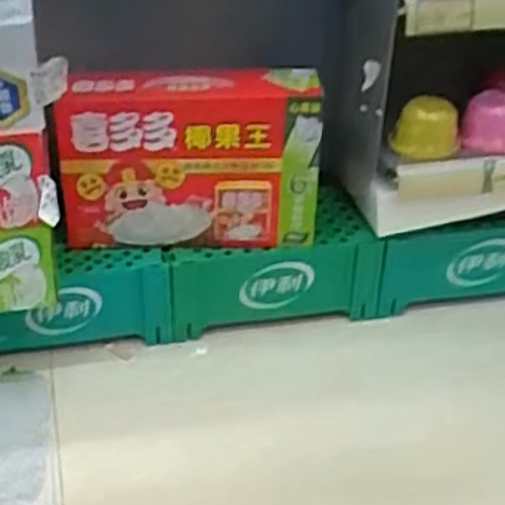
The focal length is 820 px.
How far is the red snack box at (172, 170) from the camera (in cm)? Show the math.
Opposite edges: (55, 151), (320, 148)
True span ≈ 32.9 cm
Span in the image = √((320 − 55)² + (151 − 148)²) = 265 px
Distance from the camera = focal length × true span ÷ span in the image = 820 × 32.9 ÷ 265 = 101.8 cm
